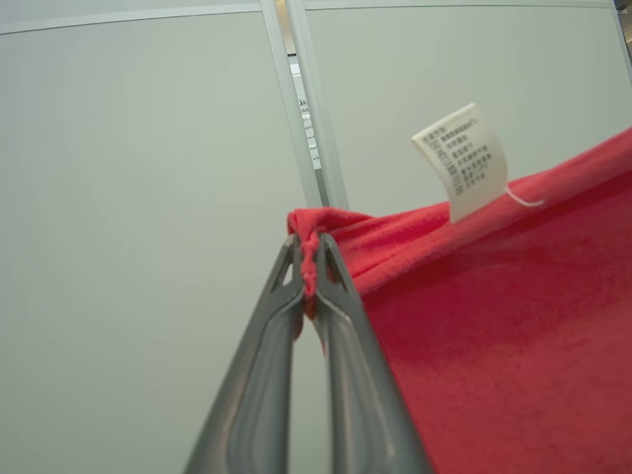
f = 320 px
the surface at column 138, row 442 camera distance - 20.8 inches
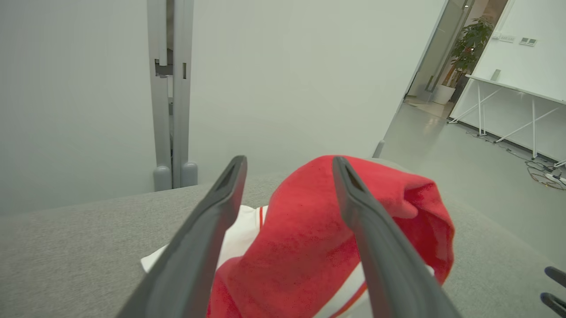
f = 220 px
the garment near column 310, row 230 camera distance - 5.2 inches
